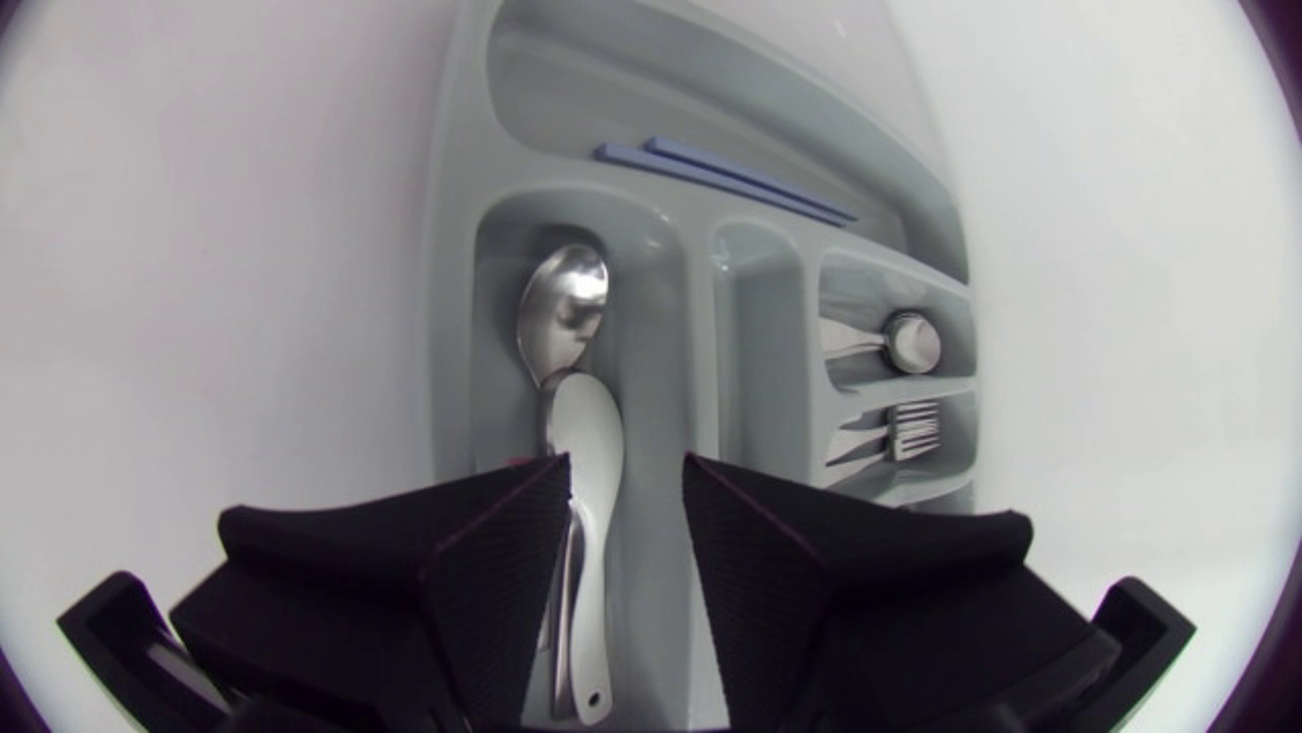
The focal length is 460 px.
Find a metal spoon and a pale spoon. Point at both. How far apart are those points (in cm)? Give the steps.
Metal spoon: pixel (564, 304), depth ≈ 13.0 cm
Pale spoon: pixel (586, 436), depth ≈ 13.3 cm
Gap across the image ≈ 3.9 cm
Depth gap = 13.3 - 13.0 = 0.3 cm
Distance = √(gap across the image² + depth gap²) = √(3.9² + 0.3²) = 3.9 cm
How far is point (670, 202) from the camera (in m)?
0.124
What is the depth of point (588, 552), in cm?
13.4
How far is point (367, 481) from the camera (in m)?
0.107
